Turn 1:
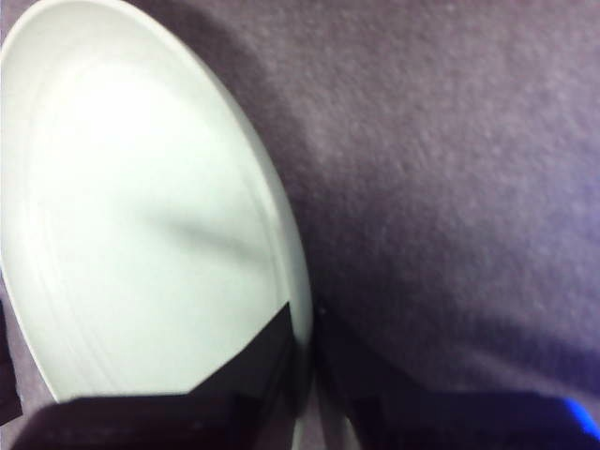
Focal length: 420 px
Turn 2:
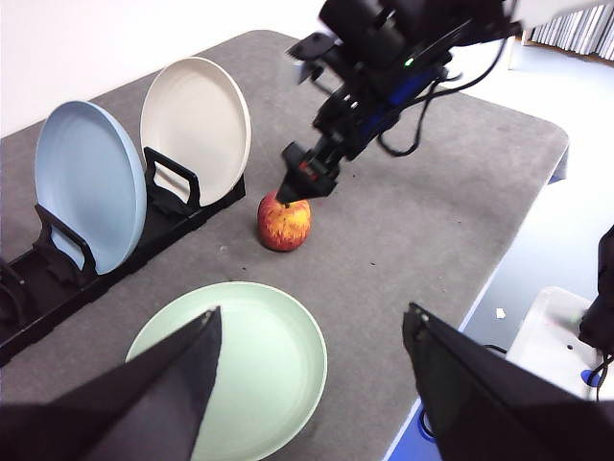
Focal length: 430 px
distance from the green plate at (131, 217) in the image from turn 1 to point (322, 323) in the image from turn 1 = 10.2cm.
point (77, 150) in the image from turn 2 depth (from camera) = 52.4cm.
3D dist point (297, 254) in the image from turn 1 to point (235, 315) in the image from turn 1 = 5.1cm.
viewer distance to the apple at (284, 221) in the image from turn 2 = 53.3cm.
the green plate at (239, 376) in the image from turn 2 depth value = 44.2cm.
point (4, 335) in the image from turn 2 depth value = 46.9cm.
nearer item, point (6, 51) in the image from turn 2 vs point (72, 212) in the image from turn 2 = Point (72, 212) in the image from turn 2.
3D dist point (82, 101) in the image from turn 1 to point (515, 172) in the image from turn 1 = 15.6cm.
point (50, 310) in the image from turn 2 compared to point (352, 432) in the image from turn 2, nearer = Point (352, 432) in the image from turn 2.
